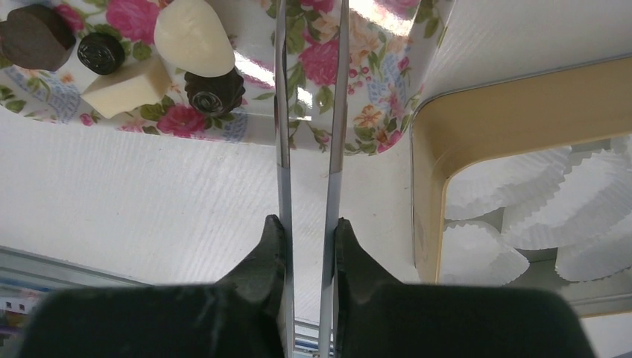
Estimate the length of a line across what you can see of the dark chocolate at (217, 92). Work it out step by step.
Physical size ≈ 2.9 cm
Opposite edges: (187, 95), (245, 91)
Apparent size = √((245 − 187)² + (95 − 91)²) = 58 px
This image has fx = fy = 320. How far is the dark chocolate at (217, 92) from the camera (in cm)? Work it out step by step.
Distance = focal length × physical size / apparent size = 320 × 2.9 / 58 = 16.0 cm
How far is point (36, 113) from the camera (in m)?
0.162
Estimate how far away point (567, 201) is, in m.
0.210
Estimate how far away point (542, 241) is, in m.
0.237
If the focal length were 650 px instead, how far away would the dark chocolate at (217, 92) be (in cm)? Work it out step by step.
Distance = focal length × physical size / apparent size = 650 × 2.9 / 58 = 32.5 cm
